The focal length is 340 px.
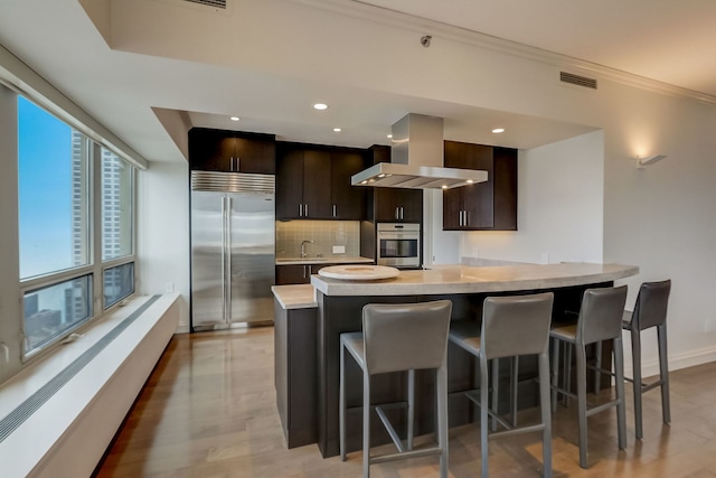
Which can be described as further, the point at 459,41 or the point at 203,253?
the point at 203,253

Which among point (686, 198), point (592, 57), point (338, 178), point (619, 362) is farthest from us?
point (338, 178)

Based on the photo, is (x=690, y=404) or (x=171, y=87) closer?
(x=171, y=87)

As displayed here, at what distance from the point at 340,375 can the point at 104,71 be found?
2.17 metres

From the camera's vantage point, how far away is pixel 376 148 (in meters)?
5.00

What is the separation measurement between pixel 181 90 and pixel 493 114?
2212 mm

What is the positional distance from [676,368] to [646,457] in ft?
6.53

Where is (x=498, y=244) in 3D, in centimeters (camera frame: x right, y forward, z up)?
(179, 429, -7)

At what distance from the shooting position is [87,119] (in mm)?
2441

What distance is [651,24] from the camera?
2229 millimetres

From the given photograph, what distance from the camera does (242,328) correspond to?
4.55 metres

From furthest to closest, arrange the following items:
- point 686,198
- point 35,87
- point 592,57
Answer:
point 686,198, point 592,57, point 35,87

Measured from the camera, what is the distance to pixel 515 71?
2525 millimetres

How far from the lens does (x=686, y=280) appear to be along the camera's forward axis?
343 cm

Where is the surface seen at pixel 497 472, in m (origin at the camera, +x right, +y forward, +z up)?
(0.79, 1.90, -1.32)

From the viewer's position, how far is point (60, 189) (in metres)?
2.33

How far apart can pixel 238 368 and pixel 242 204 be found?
2094mm

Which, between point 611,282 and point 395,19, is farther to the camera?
point 611,282

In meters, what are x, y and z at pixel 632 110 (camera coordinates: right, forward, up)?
(2.52, 3.09, 1.18)

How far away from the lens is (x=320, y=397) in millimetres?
2082

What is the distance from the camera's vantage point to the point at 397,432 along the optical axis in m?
2.19

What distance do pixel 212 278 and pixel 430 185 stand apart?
3003 millimetres

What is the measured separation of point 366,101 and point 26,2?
5.56 ft
